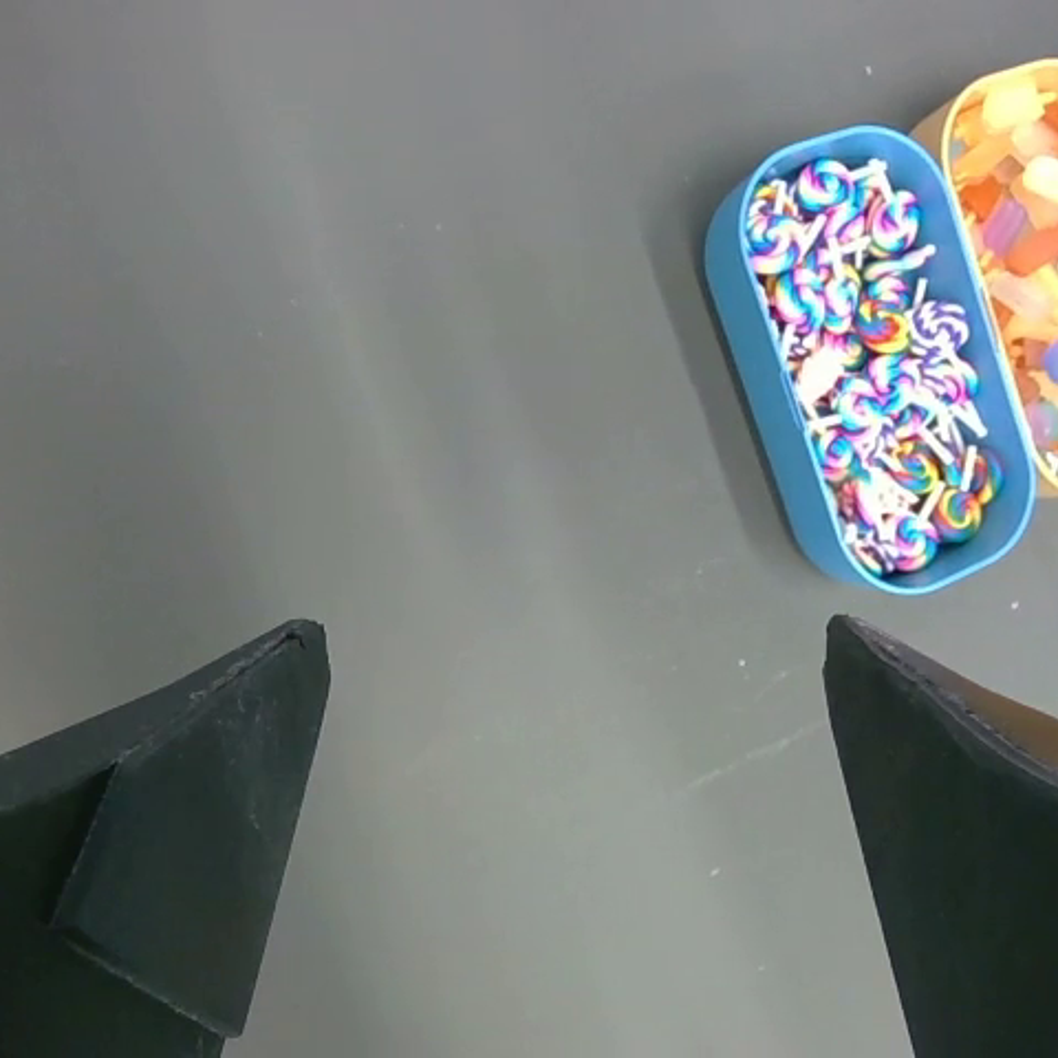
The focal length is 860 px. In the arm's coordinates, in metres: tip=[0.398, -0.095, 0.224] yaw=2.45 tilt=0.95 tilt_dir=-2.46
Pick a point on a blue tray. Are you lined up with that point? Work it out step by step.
Blue tray: pixel (807, 501)
Where the gripper would land if lowered vertically: (448, 604)
Offset right in the image ≈ 0.143 m
Offset up in the image ≈ 0.042 m
Image right, in the arm's axes = (cos(yaw), sin(yaw)) = (cos(2.45), sin(2.45)) = (-0.770, 0.638)
Image up, in the arm's axes = (-sin(yaw), cos(yaw)) = (-0.638, -0.770)
Move = offset right * image right + offset up * image up = 0.143 * (-0.770, 0.638) + 0.042 * (-0.638, -0.770) = (-0.137, 0.059) m
Target = tip + move = (0.398, -0.095) + (-0.137, 0.059) = (0.261, -0.036) m
Length of the move = sqrt((-0.137)^2 + 0.059^2) = 0.149 m
Lined up (within 0.02 m)? 0.149 >= 0.02, so no
